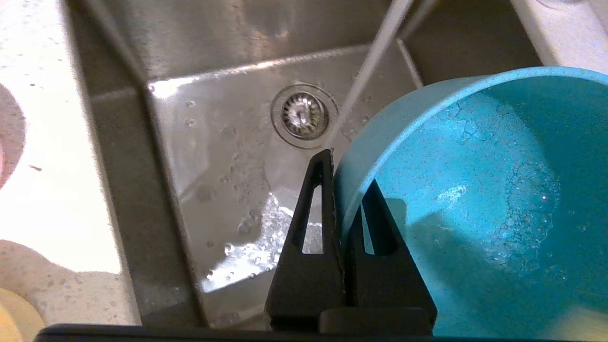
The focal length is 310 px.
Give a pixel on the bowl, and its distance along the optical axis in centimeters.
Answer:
(475, 190), 15.7 centimeters

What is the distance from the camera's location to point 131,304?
0.214 meters

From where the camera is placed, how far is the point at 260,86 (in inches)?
20.01

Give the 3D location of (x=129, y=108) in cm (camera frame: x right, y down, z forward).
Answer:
(-21.4, -7.8, 37.1)

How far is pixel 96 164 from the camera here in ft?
0.762

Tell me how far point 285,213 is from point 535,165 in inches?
14.16

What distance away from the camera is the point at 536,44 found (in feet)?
1.253

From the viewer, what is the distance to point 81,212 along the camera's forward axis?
221 mm

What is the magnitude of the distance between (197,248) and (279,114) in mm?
239

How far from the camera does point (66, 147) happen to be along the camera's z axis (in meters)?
0.229

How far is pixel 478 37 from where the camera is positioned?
441 millimetres

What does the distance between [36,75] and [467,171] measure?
1.014 feet

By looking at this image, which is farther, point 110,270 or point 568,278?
point 110,270

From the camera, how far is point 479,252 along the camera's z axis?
15.8 centimetres

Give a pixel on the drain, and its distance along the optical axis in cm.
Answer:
(304, 114), 51.6 cm

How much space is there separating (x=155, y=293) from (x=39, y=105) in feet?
0.568

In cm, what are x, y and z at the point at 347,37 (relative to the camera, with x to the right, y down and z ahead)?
(6.8, -23.1, 52.9)

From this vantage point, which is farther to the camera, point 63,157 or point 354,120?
point 354,120

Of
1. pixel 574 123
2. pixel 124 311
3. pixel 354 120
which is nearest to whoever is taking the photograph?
pixel 574 123
